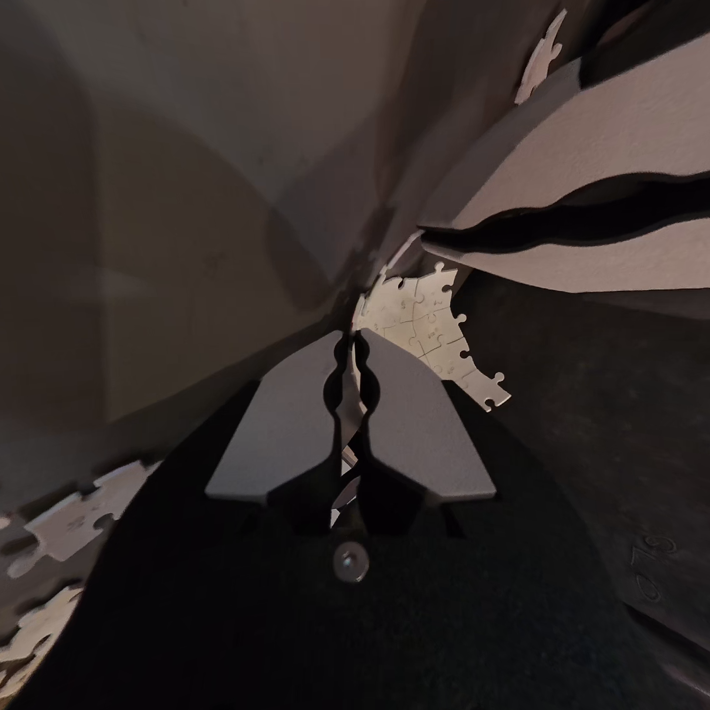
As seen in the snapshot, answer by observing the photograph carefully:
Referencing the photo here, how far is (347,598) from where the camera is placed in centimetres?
4.5

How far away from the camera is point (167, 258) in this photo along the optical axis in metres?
0.067

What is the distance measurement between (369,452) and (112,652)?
5.1 cm

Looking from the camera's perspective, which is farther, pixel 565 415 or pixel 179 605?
pixel 565 415

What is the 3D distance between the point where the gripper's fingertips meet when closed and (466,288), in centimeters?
24.1

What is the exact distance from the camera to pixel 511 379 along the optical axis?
328mm

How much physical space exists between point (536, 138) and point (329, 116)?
0.169ft

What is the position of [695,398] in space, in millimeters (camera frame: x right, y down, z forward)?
(292, 38, 255)

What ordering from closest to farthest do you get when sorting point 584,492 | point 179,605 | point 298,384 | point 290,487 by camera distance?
point 179,605 < point 290,487 < point 298,384 < point 584,492

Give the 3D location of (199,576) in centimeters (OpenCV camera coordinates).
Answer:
(-2.5, 3.5, 4.7)

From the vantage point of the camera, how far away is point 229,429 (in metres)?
0.078

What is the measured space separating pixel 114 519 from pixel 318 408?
0.084m

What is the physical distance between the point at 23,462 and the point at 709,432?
1.379 feet

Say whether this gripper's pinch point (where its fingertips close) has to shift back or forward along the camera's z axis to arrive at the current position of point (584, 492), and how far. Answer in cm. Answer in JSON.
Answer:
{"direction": "forward", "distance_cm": 15.5}

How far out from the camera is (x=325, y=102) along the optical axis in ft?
0.241

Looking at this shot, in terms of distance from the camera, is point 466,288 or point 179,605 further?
point 466,288

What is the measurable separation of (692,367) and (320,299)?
0.333m

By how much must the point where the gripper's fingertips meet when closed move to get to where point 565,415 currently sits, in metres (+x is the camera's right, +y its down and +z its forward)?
(0.216, 0.071, 0.161)

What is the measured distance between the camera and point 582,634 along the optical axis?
4.1 cm

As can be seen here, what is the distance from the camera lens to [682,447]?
0.852 ft

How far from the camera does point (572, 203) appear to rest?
0.311ft

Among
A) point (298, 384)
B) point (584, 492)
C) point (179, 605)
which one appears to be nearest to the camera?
point (179, 605)

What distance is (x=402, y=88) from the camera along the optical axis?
0.295ft

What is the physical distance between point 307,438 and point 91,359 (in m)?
0.052

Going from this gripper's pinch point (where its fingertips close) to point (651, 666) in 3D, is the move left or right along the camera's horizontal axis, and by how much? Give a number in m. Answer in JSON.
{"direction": "right", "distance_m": 0.043}

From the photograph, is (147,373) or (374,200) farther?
(374,200)

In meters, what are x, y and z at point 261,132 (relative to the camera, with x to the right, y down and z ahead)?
(-0.021, -0.049, 0.066)
